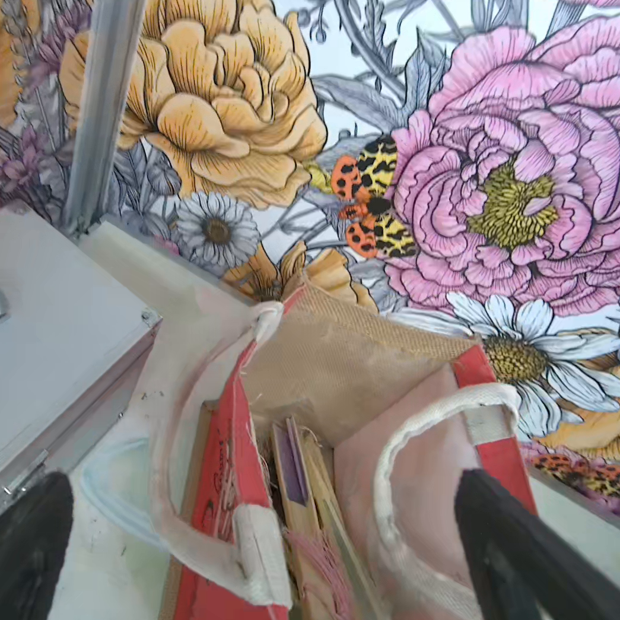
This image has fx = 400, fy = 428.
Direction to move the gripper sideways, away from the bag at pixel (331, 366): left.
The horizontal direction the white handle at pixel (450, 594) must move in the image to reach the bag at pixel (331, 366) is left.
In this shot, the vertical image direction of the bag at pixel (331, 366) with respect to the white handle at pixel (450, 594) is up.
